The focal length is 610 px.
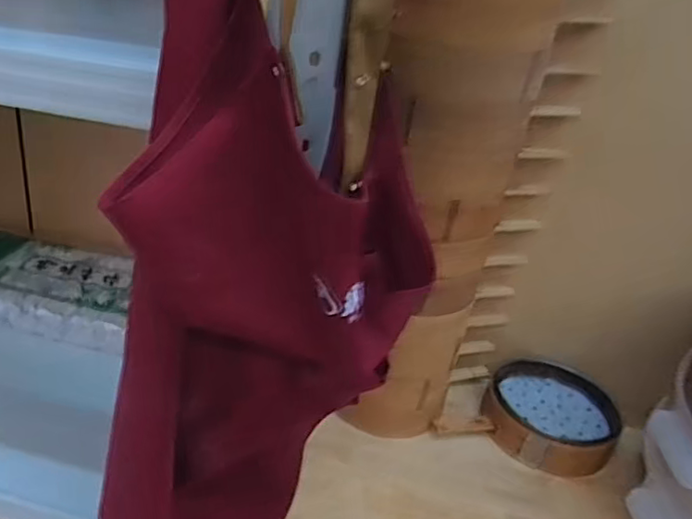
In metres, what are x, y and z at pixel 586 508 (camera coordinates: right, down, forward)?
(0.315, 0.334, 0.881)

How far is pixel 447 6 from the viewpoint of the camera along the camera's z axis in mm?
681

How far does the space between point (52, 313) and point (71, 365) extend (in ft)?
0.30

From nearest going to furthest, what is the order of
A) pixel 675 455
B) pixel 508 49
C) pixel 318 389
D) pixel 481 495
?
pixel 318 389, pixel 508 49, pixel 675 455, pixel 481 495

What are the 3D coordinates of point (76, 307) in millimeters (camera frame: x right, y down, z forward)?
(-433, 78, 929)

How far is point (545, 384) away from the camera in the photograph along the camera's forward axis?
1.08 metres

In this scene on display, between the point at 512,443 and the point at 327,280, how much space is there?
711 mm

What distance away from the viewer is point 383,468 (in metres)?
0.89

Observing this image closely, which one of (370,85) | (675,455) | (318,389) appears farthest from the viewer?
(675,455)

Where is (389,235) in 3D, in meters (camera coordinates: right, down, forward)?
(0.029, -0.017, 0.449)

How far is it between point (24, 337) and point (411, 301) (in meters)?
0.73

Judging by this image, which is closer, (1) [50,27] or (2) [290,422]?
(2) [290,422]

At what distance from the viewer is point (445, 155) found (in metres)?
0.76

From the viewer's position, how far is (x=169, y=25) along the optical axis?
37.9cm

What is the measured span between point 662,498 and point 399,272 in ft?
1.81

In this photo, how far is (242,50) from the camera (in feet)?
1.20

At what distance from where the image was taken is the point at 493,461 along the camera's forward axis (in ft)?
3.13

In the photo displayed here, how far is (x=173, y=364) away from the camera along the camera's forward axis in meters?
0.46

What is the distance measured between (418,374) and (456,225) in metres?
0.23

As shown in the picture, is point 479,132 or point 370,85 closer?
point 370,85

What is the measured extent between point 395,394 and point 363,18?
636 millimetres

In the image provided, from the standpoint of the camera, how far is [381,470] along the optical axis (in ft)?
2.89

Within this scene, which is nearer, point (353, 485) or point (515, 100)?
point (515, 100)
